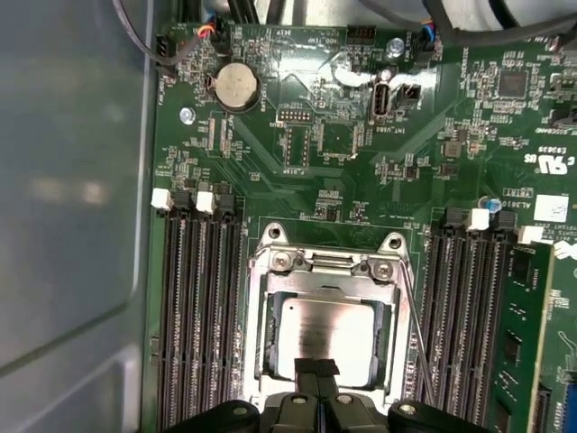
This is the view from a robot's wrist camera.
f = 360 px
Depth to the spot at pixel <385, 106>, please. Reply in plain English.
Estimated at 15.1 cm.

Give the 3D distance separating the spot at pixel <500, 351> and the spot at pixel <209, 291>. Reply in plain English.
My estimate is 13.4 cm.

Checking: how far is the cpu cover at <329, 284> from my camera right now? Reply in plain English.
I'd estimate 16.3 cm.

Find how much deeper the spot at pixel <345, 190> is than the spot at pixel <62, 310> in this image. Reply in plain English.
It's 4.1 cm deeper.

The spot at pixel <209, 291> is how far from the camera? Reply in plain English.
Close to 17.3 cm.

